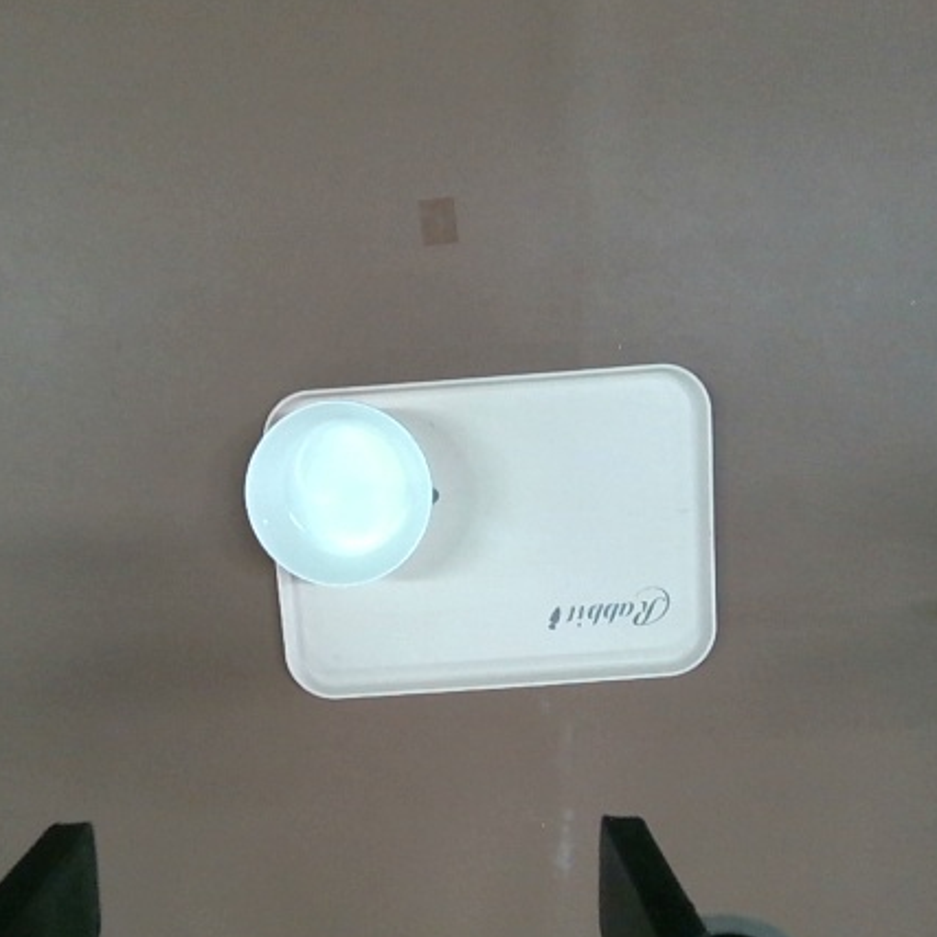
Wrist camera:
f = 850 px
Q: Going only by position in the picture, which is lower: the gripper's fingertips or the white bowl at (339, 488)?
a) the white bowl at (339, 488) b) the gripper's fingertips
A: b
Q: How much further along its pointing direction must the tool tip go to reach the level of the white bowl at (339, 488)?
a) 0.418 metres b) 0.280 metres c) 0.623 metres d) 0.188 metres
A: a
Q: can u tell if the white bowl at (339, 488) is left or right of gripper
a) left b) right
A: a
